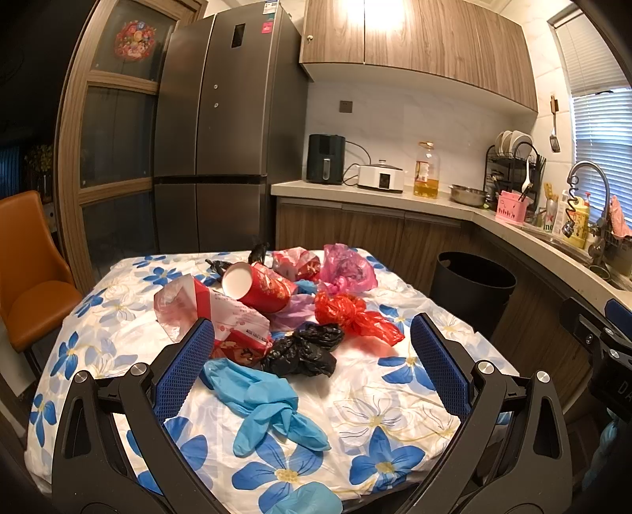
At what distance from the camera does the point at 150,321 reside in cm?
32.0

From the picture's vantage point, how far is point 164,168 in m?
1.080

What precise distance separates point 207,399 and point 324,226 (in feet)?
3.232

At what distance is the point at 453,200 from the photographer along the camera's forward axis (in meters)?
1.331

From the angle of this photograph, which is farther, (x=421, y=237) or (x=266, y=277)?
(x=421, y=237)

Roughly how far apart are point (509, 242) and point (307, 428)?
32.36 inches

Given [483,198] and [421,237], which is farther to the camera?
[483,198]

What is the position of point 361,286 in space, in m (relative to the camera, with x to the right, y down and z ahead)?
(0.093, 0.068, 0.455)

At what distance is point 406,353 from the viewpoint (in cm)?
33.7

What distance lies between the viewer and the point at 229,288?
30.7cm

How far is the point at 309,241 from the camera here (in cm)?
118.5

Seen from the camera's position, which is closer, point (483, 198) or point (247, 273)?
point (247, 273)

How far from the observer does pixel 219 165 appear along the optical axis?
3.305 feet

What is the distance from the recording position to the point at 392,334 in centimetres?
32.8

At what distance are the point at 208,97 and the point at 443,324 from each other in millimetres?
1268

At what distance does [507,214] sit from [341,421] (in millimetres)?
1133

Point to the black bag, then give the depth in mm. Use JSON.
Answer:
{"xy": [302, 348], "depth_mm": 262}

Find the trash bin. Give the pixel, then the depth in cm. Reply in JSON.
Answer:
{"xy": [472, 291], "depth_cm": 41.4}

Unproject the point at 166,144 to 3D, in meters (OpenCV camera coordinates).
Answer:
(-0.791, -0.578, 1.032)
